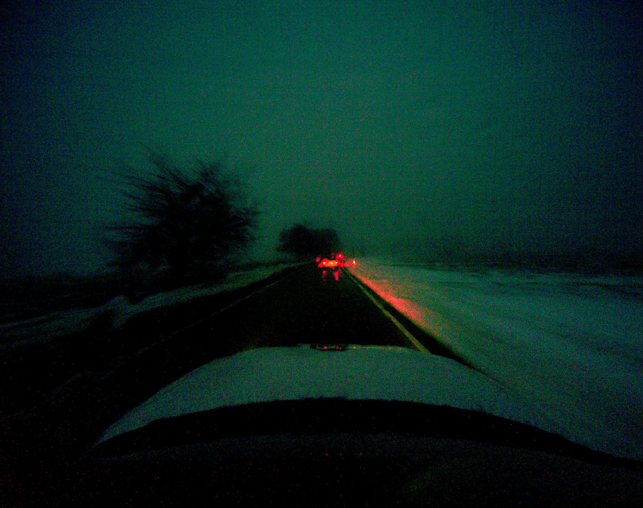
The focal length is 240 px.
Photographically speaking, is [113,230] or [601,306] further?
[113,230]

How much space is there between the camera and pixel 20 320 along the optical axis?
19.5 feet

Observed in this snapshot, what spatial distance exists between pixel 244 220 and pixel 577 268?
85.0 ft

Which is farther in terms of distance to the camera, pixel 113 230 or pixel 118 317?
pixel 113 230

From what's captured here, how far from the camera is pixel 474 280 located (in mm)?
13437

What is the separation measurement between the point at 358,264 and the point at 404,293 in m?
15.5

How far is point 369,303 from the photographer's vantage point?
7339 mm

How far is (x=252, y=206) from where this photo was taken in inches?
549

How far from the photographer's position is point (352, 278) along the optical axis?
14.6 meters

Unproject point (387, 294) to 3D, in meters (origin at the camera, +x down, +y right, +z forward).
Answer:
(1.43, 2.12, 8.23)

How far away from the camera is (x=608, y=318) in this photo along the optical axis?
18.6ft

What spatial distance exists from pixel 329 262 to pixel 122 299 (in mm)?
16492

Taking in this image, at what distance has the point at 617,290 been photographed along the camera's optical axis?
9.63 meters

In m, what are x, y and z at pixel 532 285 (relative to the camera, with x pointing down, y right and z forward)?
(1.50, 9.45, 11.00)

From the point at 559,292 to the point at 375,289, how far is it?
23.4 ft

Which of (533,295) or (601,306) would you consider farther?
(533,295)

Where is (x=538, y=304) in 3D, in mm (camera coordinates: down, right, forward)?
(1547, 6418, 7257)

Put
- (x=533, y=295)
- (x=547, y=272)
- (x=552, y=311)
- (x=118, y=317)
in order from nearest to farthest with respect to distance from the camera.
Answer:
(x=118, y=317) → (x=552, y=311) → (x=533, y=295) → (x=547, y=272)

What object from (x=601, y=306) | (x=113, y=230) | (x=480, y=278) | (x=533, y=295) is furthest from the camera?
(x=480, y=278)

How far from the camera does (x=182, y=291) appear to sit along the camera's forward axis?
1091 centimetres

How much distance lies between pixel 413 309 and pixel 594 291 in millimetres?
9149

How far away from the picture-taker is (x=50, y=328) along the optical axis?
4.85 meters

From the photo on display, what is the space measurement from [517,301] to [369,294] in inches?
180
